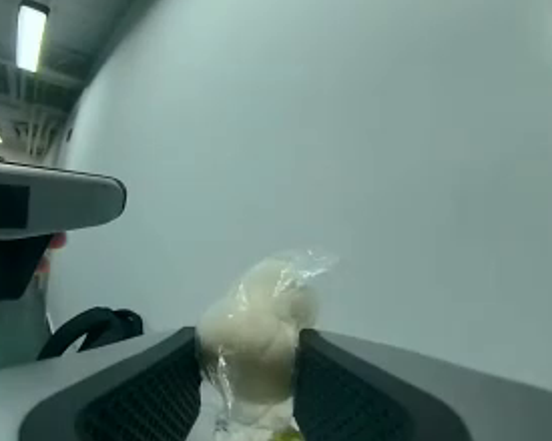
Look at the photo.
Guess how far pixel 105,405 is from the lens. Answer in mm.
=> 65 mm
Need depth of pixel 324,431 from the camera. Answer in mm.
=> 97 mm
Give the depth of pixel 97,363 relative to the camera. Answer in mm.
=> 78 mm
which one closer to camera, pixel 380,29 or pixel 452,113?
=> pixel 452,113
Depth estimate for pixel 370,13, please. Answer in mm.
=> 361 mm
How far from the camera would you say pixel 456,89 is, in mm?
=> 281 mm
